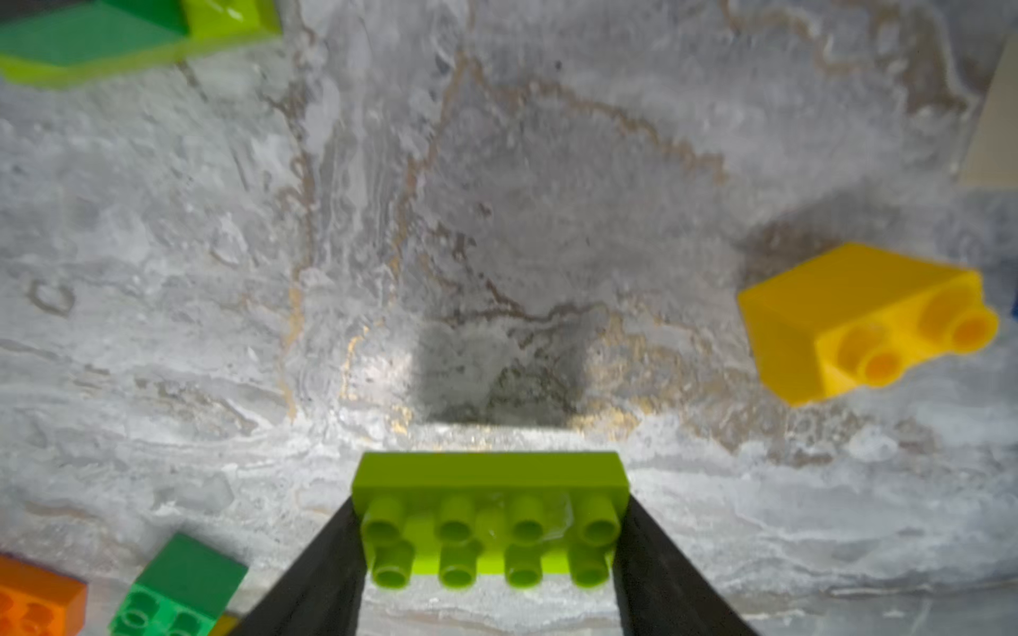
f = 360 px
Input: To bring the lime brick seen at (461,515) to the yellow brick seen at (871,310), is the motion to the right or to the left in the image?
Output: right
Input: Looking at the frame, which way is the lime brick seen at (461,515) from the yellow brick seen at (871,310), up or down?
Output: down
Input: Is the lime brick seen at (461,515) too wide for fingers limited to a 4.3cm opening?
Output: no
